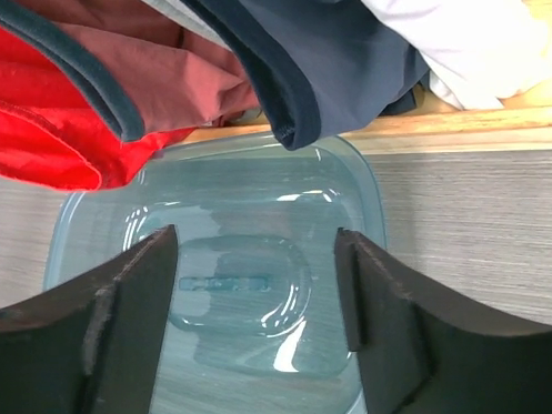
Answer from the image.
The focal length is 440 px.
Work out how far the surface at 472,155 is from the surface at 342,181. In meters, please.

That's roughly 0.113 m.

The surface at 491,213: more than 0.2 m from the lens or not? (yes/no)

Yes

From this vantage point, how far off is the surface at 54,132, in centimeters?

It's 33.9 cm away.

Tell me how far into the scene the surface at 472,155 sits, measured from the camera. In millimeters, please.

Somewhere near 373 mm.

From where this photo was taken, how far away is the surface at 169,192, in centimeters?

The depth is 50.6 cm.

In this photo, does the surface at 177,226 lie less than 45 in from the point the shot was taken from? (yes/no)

Yes

